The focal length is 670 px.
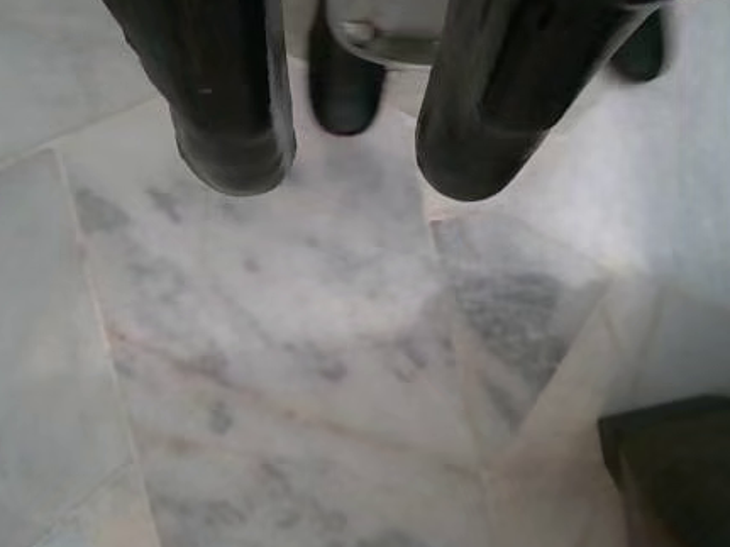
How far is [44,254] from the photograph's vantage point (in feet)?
1.972

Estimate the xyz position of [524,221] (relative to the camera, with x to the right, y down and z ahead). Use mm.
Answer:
(152, -50, 640)

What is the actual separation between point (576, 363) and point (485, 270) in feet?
0.427

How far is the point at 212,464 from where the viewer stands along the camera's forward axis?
2.098ft

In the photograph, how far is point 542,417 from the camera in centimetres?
66.7

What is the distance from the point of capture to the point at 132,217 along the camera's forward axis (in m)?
0.603

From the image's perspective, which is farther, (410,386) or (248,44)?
(410,386)

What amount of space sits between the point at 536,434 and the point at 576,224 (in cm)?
20.8

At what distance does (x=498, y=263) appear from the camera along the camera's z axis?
2.108 feet

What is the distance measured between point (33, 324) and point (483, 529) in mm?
469

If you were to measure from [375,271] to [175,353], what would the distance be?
0.199 meters

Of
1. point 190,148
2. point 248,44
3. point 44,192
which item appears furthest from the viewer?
point 44,192

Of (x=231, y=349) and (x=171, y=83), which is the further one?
(x=231, y=349)

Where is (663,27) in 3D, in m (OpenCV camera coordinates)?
(0.273, -0.225, 0.598)

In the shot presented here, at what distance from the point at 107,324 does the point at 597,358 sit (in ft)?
1.529

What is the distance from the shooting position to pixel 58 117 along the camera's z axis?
23.03 inches

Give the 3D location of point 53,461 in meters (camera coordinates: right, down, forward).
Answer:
(-0.287, 0.172, 0.625)

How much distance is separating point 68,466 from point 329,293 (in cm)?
28.8

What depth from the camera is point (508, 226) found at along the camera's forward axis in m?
0.639

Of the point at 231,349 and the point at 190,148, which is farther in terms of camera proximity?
the point at 231,349

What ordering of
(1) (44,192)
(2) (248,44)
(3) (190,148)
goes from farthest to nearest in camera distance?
(1) (44,192) > (3) (190,148) > (2) (248,44)

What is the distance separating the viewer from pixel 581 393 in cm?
66.8

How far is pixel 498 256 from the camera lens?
25.27 inches
